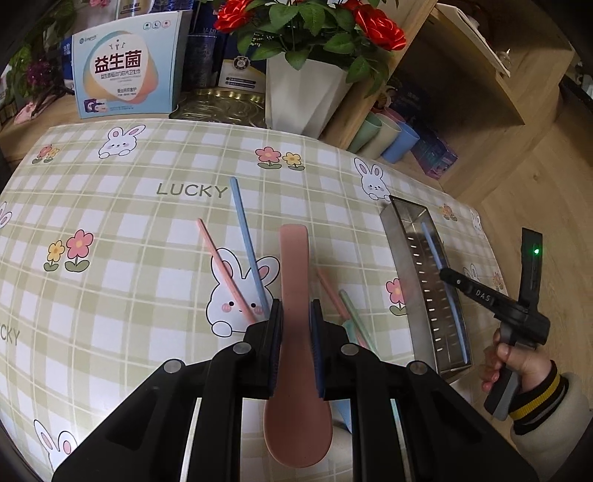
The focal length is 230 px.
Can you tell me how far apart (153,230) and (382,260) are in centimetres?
30.0

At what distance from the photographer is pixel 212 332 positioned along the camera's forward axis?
0.192 meters

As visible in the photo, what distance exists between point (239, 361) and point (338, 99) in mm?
425

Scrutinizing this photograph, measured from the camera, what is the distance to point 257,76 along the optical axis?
485 millimetres

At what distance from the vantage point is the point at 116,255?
190 millimetres

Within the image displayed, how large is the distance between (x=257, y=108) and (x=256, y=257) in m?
0.417

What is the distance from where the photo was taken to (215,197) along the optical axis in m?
0.271

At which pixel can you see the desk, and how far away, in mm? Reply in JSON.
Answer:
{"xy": [148, 259], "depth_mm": 203}

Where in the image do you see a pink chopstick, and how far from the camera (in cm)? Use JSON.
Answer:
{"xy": [222, 267], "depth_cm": 22.4}

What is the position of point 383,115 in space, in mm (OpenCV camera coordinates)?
(212, -312, 451)

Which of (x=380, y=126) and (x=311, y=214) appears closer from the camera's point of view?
(x=311, y=214)

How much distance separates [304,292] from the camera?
0.140 meters

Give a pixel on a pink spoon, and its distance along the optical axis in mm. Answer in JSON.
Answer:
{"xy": [294, 333], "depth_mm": 121}

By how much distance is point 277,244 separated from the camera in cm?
26.6

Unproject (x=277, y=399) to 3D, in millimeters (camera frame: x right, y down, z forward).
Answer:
(-9, 79, 99)

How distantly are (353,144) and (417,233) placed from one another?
22.9 centimetres

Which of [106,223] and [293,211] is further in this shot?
[293,211]

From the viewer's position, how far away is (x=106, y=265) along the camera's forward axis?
7.11 inches

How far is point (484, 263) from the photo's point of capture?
17.53 inches

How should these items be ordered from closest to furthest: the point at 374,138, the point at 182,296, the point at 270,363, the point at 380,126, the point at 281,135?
the point at 270,363
the point at 182,296
the point at 281,135
the point at 380,126
the point at 374,138
